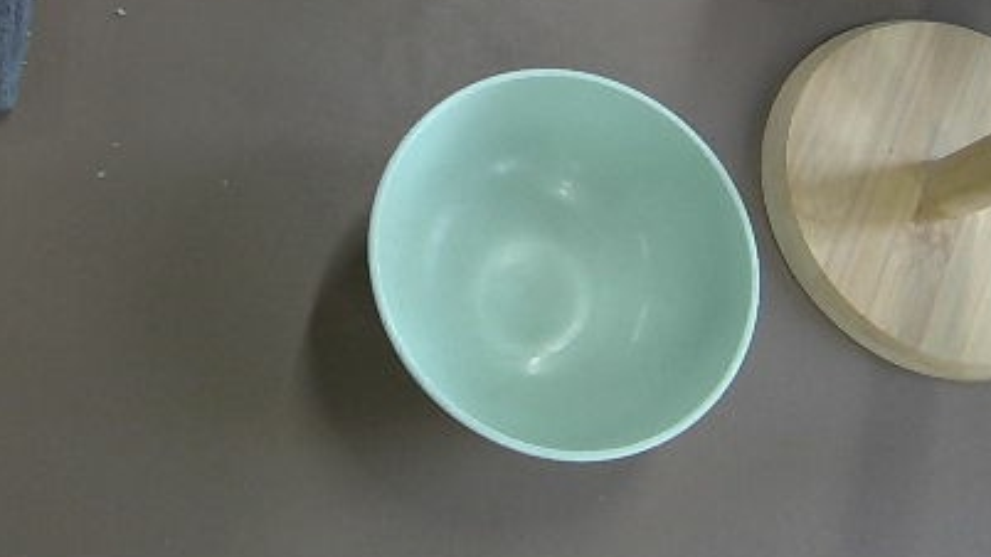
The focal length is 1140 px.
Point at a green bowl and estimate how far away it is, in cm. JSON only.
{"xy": [565, 262], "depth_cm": 42.9}
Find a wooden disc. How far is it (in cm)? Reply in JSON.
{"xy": [979, 294], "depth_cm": 44.5}
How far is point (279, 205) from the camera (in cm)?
43.5
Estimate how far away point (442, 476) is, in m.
0.410
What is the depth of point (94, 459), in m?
0.398
